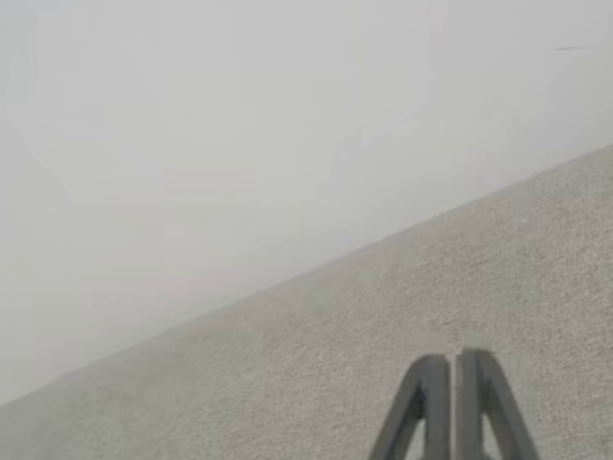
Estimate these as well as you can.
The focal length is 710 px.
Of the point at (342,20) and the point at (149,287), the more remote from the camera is the point at (149,287).
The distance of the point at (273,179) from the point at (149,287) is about 16.4 centimeters.
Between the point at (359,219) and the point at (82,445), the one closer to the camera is the point at (82,445).
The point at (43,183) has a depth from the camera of 65.6 centimeters.
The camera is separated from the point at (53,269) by 69.3 centimeters.
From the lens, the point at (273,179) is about 62.9 centimeters away.
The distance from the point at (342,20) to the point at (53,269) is 35.0 centimeters.
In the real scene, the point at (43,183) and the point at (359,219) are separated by 27.2 centimeters, point to point.
